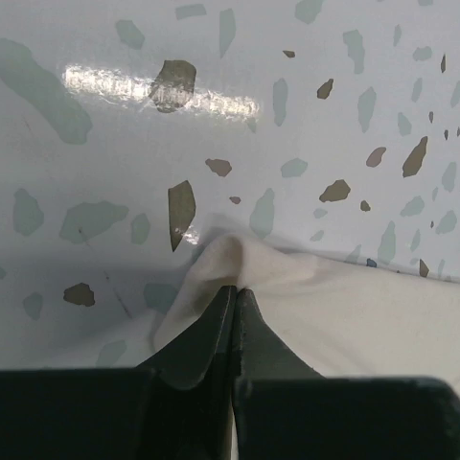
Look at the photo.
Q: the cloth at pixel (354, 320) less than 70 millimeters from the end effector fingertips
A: nope
